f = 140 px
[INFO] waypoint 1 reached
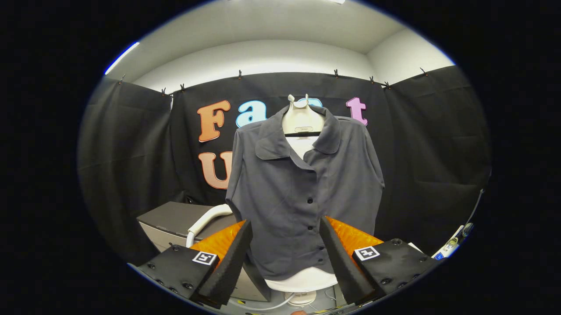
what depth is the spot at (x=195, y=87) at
89.5 centimetres
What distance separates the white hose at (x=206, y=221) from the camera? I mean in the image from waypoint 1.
42.1 centimetres
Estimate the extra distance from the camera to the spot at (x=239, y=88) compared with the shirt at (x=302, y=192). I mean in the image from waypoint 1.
58.1 centimetres
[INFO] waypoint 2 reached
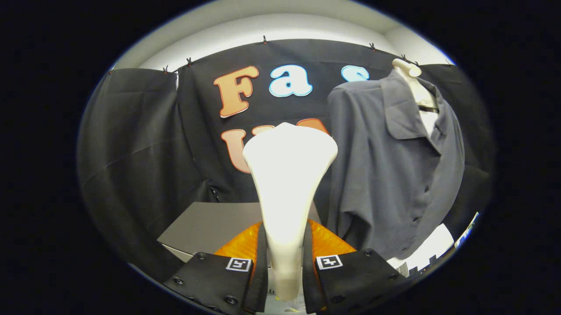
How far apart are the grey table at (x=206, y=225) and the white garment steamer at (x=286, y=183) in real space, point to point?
42.1 centimetres
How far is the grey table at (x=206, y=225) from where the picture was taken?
35.7 centimetres
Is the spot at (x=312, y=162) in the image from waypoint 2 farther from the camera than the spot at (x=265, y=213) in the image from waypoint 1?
no
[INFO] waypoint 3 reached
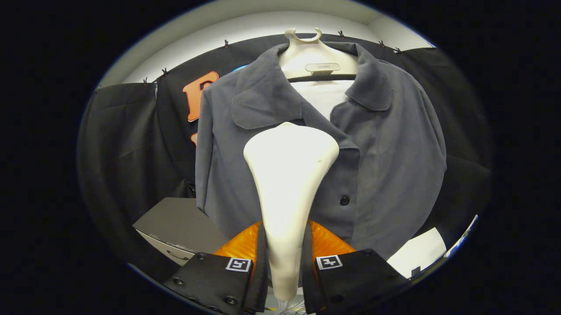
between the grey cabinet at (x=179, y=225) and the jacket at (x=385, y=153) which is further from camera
the grey cabinet
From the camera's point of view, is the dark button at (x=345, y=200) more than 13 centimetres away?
yes
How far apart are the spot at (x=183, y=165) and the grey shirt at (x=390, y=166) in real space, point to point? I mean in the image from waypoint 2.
102.4 centimetres
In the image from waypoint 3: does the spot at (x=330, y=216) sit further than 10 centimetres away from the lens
yes
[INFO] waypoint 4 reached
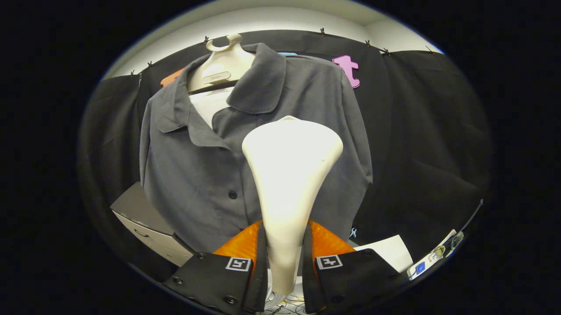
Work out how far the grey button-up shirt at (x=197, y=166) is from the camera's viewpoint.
21.5 centimetres
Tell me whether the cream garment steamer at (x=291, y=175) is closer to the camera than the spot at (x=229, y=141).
yes
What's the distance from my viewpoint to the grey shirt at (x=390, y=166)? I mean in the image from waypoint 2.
19.3 centimetres
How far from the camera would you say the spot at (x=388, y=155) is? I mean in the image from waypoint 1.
99.8 centimetres
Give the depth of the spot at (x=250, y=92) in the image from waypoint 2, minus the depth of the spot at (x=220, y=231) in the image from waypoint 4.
48.0 centimetres
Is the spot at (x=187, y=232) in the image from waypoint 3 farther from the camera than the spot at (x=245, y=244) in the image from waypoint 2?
yes
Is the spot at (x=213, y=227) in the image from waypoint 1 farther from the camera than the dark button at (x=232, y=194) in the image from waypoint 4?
yes
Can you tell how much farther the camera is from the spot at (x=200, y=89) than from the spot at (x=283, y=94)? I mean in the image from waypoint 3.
53.0 centimetres
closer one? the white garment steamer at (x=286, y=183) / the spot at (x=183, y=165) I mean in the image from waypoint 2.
the white garment steamer at (x=286, y=183)
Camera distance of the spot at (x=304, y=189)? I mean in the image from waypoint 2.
11.0 centimetres
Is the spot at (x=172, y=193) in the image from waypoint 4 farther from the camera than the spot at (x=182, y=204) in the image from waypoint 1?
no
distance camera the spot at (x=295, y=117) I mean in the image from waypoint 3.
16.7 centimetres
